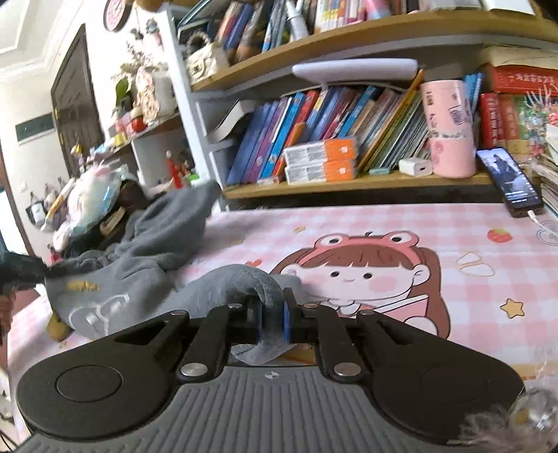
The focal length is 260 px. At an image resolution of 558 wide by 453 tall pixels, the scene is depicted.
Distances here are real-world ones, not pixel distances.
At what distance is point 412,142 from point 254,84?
409mm

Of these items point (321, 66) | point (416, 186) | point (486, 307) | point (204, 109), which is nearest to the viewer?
point (486, 307)

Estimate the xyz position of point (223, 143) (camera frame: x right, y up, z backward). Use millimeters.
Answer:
(-121, 235, -656)

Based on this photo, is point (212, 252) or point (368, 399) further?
point (212, 252)

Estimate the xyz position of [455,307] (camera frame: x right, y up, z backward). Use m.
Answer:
(0.157, -0.064, -0.172)

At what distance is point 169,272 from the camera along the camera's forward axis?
38.7cm

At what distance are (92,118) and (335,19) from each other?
5.807 feet

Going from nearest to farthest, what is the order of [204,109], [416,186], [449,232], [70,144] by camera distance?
[449,232], [416,186], [204,109], [70,144]

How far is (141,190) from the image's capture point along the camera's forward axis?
2.362 feet

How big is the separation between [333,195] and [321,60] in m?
0.305

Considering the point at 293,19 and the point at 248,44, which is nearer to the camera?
the point at 293,19

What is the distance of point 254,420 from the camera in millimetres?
41

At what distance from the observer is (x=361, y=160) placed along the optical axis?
19.16 inches

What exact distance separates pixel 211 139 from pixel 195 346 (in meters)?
0.624

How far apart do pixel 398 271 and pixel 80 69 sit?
226.6cm

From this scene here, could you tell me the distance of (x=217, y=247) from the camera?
1.427 feet

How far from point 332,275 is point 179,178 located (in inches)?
24.21

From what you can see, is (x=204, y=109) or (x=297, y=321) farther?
(x=204, y=109)

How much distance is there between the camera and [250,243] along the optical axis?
416mm

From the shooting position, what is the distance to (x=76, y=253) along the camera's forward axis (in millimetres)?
582

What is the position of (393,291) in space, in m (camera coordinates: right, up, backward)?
(0.116, -0.056, -0.221)

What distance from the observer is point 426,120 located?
35.6cm

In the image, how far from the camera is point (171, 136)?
990 millimetres
